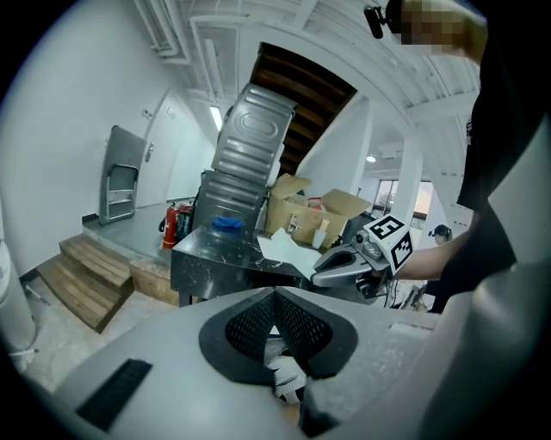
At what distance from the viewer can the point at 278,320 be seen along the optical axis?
9.5 centimetres

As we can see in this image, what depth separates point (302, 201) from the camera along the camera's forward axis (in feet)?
3.373

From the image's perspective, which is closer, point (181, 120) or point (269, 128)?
point (269, 128)

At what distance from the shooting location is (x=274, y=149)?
99.2cm

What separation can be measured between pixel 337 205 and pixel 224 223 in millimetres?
997

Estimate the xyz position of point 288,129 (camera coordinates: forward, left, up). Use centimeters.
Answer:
(178.2, -21.6, 143.8)

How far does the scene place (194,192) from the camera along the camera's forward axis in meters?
4.017

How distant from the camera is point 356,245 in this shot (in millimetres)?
234

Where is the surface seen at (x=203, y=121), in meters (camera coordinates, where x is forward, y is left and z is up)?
(2.789, 1.954, 2.736)

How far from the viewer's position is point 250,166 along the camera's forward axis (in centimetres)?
97.6

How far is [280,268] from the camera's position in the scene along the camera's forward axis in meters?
0.422

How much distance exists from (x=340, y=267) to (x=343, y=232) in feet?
4.751

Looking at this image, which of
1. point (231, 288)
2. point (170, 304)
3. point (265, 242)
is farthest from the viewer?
point (170, 304)

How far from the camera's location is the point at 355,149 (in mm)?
1216

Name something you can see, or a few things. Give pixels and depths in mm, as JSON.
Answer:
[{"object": "white paper", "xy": [283, 248], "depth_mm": 243}]

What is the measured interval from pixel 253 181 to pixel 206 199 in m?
0.407

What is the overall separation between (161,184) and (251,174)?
2498 millimetres

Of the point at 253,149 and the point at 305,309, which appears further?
the point at 253,149
